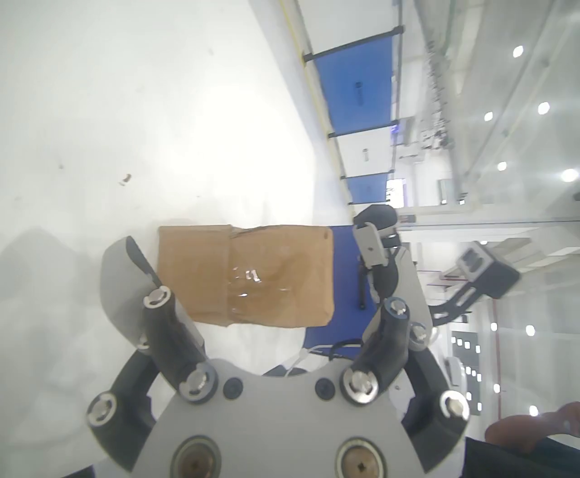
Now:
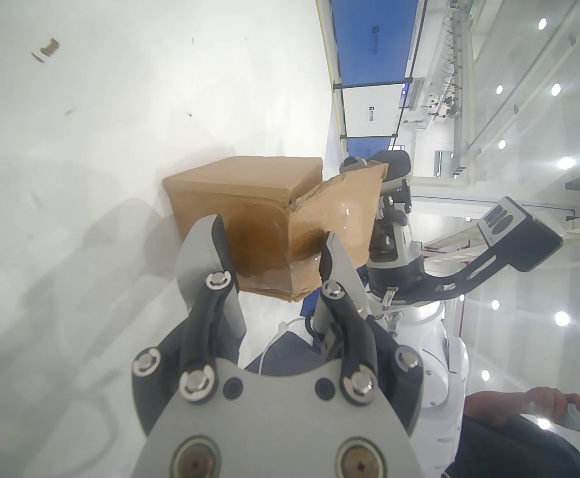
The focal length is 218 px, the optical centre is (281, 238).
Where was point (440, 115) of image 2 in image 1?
[434, 147]
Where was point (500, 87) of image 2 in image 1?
[489, 114]
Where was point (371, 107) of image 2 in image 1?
[365, 149]
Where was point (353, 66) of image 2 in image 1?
[343, 117]
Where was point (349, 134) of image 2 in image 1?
[348, 174]
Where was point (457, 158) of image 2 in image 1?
[458, 185]
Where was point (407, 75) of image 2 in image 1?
[393, 118]
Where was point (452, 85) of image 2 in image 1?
[441, 120]
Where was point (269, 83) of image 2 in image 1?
[251, 162]
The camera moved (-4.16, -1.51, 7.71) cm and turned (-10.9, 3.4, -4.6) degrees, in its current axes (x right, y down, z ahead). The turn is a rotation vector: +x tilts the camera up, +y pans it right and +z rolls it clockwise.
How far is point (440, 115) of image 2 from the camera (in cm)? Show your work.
Same point in image 1: (434, 147)
Lens distortion: too large to triangulate
Estimated depth ≈ 549.8 cm
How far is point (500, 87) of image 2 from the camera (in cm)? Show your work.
Same point in image 1: (489, 114)
Lens distortion: too large to triangulate
Estimated depth ≈ 417.4 cm
